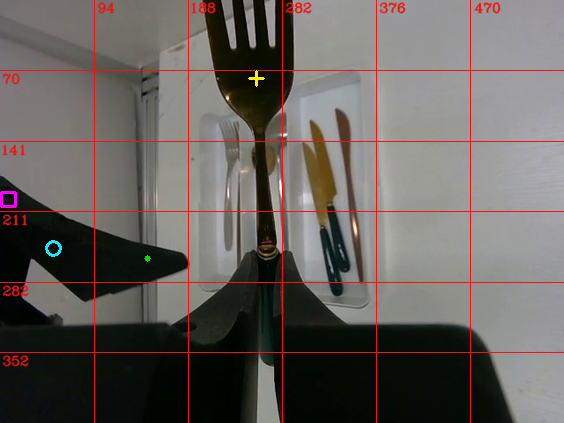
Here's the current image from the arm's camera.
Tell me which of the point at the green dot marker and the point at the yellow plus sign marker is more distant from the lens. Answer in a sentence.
Of the point at the green dot marker and the point at the yellow plus sign marker, the one sitting further away is the point at the green dot marker.
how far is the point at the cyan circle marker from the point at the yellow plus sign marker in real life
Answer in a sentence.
Measured in 3D, the distance from the point at the yellow plus sign marker to the point at the cyan circle marker is 0.17 metres.
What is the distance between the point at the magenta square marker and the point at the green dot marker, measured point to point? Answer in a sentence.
Measured in 3D, the distance from the point at the magenta square marker to the point at the green dot marker is 0.08 metres.
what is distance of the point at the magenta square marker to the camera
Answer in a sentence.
The depth of the point at the magenta square marker is 0.18 metres.
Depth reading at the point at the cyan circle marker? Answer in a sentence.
Relative to the camera, the point at the cyan circle marker sits at a depth of 0.20 metres.
